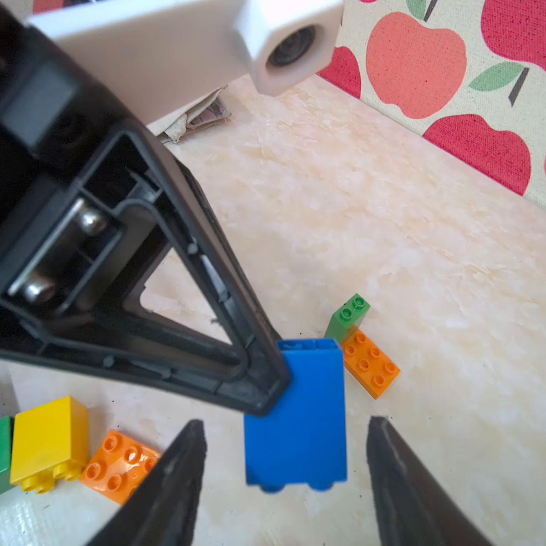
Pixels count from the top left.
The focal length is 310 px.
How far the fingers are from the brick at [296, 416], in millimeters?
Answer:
roughly 12 mm
